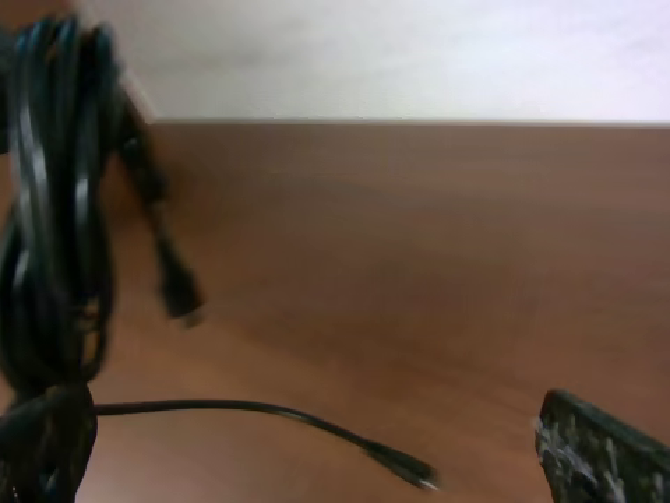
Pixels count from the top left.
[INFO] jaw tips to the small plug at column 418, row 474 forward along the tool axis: 17.9 cm
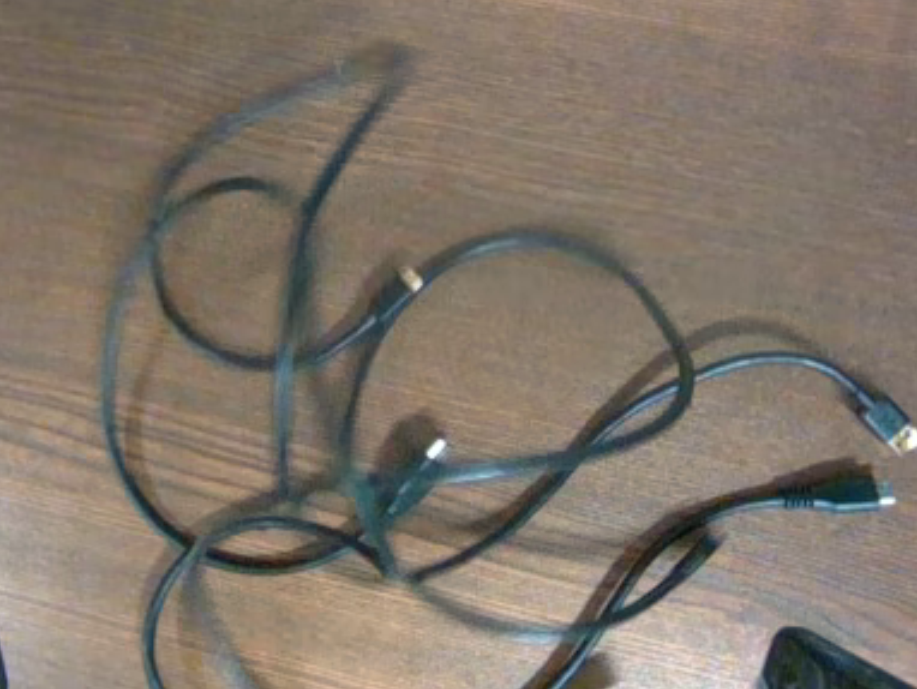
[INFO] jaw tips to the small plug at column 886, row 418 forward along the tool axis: 24.9 cm
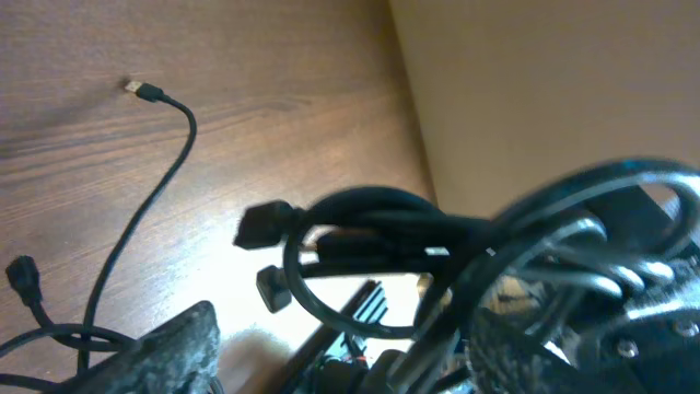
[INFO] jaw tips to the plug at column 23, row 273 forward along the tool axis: 13.9 cm
